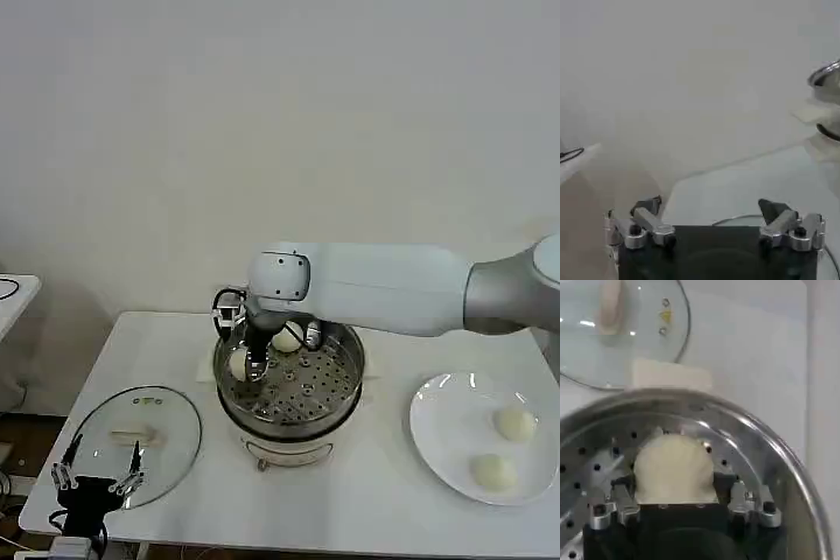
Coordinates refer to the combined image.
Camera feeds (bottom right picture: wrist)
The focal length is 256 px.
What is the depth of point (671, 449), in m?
0.201
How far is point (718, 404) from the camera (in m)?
0.211
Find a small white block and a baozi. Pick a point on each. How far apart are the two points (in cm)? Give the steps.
Small white block: at (670, 374), depth ~ 22.9 cm
Baozi: at (673, 468), depth ~ 19.4 cm
Difference in the image plane ~ 7.7 cm
Depth difference = 22.9 - 19.4 = 3.5 cm
Total distance = sqrt(difference in the image plane**2 + depth difference**2) = sqrt(7.7**2 + 3.5**2) = 8.5 cm
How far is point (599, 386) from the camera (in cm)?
40.8
